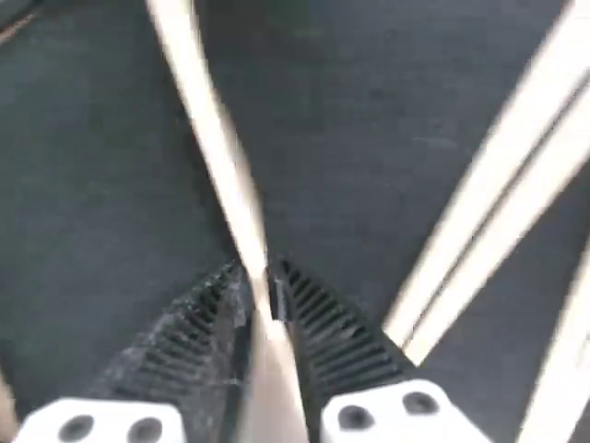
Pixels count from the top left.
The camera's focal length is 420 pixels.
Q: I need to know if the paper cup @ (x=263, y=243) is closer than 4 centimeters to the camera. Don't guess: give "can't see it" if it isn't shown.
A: can't see it
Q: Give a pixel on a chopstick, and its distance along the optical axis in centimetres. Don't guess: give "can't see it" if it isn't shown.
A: (x=207, y=129), 10.5 centimeters
